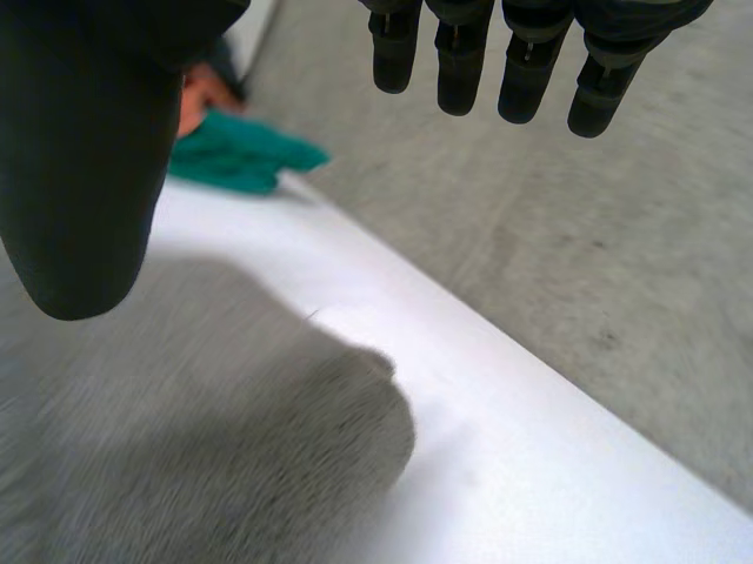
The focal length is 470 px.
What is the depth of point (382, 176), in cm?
75.1
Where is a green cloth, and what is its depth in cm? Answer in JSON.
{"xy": [233, 153], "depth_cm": 56.1}
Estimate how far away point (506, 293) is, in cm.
65.0
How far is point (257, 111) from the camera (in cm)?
90.0
